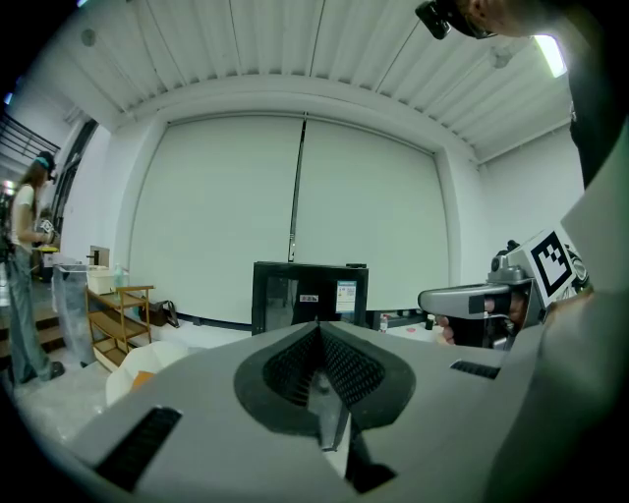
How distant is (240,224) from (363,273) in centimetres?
104.5

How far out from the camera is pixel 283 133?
1228 millimetres

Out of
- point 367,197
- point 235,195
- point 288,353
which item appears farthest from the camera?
point 367,197

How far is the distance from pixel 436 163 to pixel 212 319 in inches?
124.05

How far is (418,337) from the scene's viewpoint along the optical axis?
114.0cm

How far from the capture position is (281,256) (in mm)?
1165

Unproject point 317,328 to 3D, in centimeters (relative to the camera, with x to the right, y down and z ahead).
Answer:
(0.1, 5.5, 9.8)

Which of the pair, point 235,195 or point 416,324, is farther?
point 416,324

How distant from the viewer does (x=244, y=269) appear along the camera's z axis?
1.107 metres

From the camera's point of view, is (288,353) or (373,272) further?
(373,272)

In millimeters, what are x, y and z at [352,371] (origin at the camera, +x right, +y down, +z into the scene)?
(19, 65, 65)

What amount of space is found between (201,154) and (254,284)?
59.73 inches

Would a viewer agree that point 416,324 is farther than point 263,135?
Yes

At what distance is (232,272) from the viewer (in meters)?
1.089

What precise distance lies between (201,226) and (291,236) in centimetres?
77.4

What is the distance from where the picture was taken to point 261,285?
44.1cm

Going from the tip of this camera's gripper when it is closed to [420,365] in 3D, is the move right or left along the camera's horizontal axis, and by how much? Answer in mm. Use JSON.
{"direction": "right", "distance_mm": 35}

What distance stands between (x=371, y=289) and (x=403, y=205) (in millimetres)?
916

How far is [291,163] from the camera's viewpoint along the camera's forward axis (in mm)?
1226

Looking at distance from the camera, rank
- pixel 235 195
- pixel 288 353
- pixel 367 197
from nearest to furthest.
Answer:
pixel 288 353, pixel 235 195, pixel 367 197

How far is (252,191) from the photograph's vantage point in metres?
1.151

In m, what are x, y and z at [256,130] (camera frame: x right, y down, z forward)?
(-0.597, -1.209, 1.178)

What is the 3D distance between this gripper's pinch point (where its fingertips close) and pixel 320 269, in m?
0.356

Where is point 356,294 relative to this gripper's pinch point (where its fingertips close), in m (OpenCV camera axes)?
(0.128, 0.092, 0.368)

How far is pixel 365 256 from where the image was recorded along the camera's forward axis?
1274mm

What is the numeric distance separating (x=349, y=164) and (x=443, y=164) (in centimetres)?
136.2

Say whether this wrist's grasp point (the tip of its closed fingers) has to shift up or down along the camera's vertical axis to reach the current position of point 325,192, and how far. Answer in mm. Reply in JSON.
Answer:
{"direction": "up", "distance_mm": 582}
